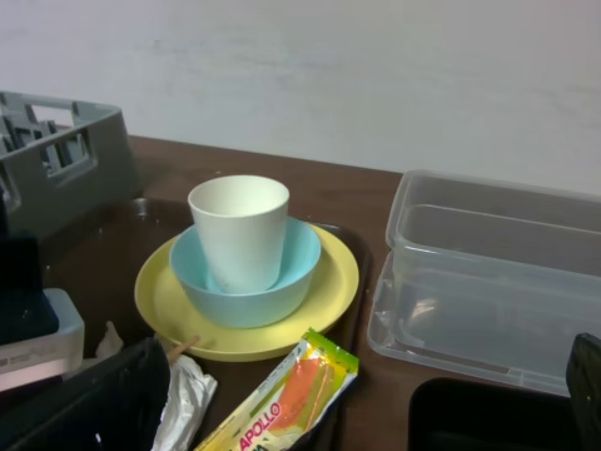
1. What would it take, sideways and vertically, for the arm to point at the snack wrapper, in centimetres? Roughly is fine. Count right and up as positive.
[-5, -13]
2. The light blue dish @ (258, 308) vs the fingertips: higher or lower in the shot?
higher
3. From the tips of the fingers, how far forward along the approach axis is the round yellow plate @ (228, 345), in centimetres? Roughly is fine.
16
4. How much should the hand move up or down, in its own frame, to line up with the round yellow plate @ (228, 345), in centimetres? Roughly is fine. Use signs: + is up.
-13
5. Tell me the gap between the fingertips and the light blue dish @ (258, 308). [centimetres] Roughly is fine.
22
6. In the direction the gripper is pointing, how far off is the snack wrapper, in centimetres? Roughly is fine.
11
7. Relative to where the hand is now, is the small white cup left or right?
left
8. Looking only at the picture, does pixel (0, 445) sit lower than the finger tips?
yes
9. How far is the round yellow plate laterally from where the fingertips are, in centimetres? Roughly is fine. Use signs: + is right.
-10
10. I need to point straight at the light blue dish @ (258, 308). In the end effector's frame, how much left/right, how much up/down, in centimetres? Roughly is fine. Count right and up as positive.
[-8, -11]
